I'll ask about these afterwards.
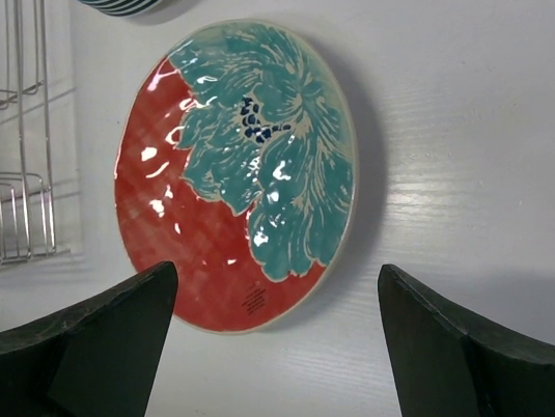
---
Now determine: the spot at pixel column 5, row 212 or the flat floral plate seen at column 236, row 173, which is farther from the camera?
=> the spot at pixel column 5, row 212
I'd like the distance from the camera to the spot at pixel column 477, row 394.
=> approx. 68 millimetres
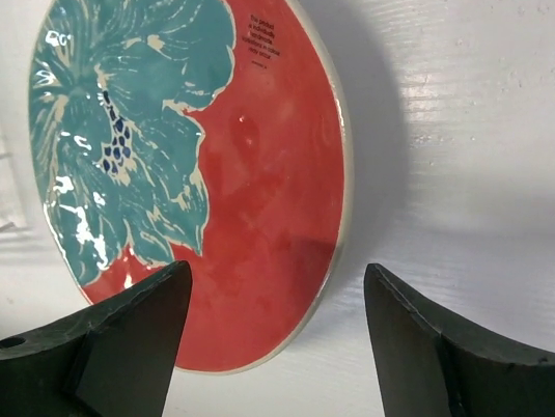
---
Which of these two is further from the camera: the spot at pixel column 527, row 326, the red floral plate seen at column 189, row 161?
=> the red floral plate seen at column 189, row 161
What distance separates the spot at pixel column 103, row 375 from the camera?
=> approx. 83 millimetres
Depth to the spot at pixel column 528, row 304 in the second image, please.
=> approx. 162 millimetres
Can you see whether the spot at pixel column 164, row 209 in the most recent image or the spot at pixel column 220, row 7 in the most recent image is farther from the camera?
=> the spot at pixel column 164, row 209 in the most recent image
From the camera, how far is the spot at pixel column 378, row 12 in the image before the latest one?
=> approx. 250 millimetres
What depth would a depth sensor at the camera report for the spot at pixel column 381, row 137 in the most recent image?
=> approx. 179 millimetres
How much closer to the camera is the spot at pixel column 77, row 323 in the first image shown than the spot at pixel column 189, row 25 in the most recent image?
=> 102 millimetres
